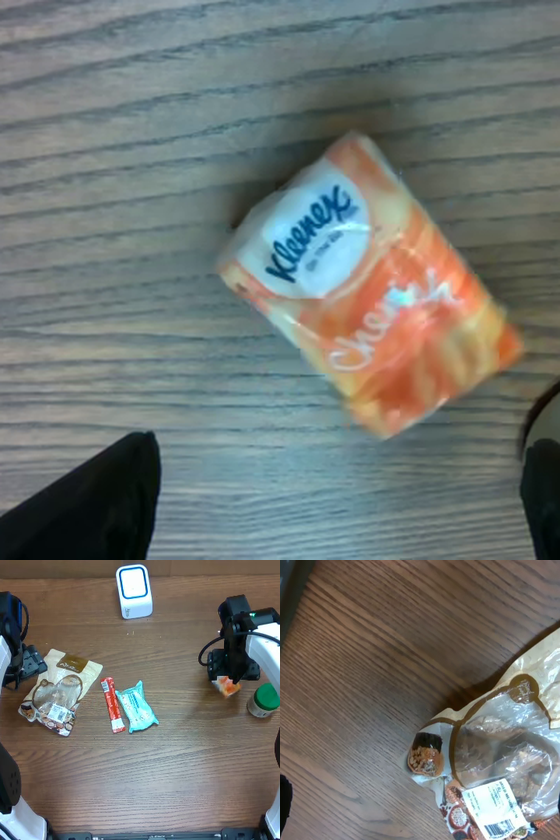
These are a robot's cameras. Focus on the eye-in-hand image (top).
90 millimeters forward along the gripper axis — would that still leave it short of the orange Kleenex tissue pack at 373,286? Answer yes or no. No
